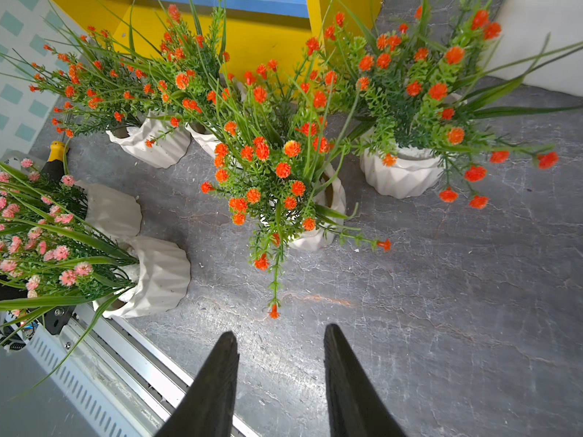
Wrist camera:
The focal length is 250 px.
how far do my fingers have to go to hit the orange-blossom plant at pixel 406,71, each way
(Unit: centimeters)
Right by 8.6 cm / up by 9.3 cm / forward by 12.3 cm
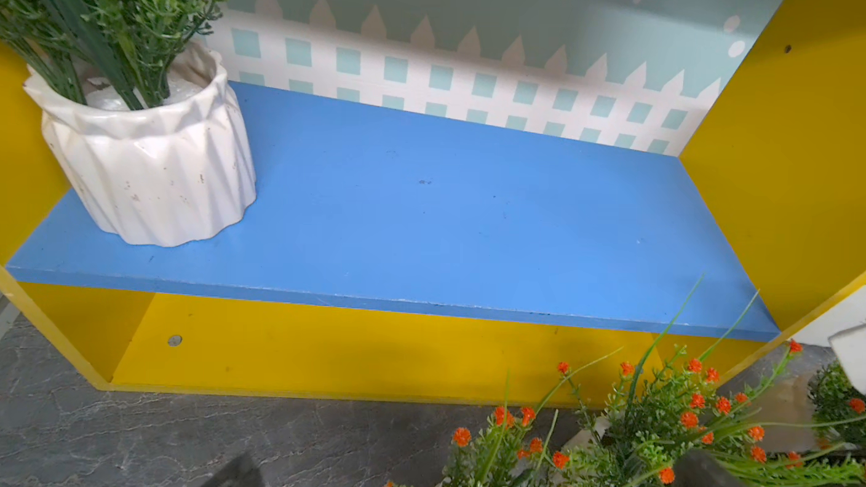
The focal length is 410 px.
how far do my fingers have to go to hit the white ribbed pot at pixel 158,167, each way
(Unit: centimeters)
Left by 15.3 cm / up by 2.8 cm / forward by 13.8 cm
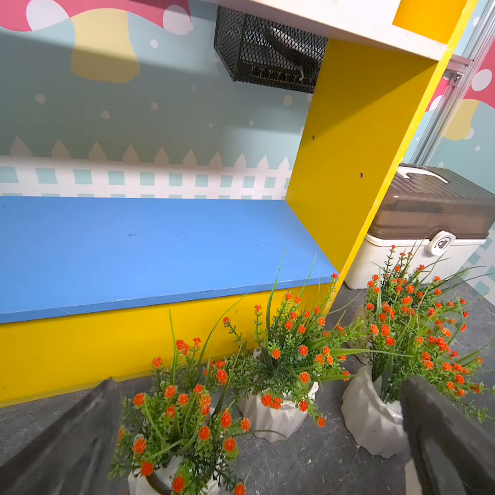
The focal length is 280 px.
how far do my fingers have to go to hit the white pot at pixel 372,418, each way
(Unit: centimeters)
Right by 13.6 cm / down by 24.2 cm / forward by 14.4 cm
